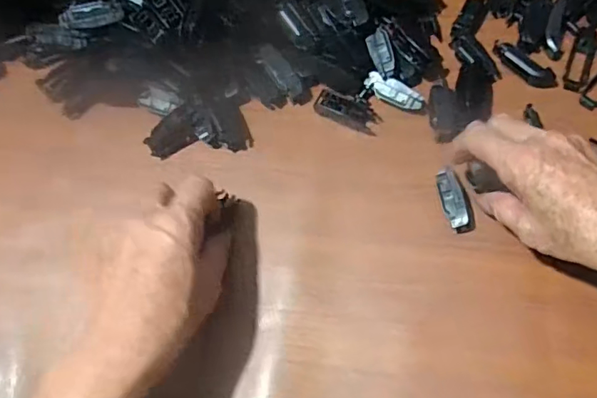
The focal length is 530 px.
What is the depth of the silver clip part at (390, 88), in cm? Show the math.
Edge pixels: (364, 79), (424, 107)
True size ~ 5.2 cm
Size in the image = sqrt((424 - 364)**2 + (107 - 79)**2) = 66 px
Distance from the camera = focal length * true size / size in the image = 530 * 5.2 / 66 = 41.8 cm
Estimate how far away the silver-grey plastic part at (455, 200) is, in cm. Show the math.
Edge pixels: (444, 169), (465, 232)
True size ~ 4.9 cm
Size in the image = sqrt((465 - 444)**2 + (232 - 169)**2) = 66 px
Distance from the camera = focal length * true size / size in the image = 530 * 4.9 / 66 = 39.3 cm
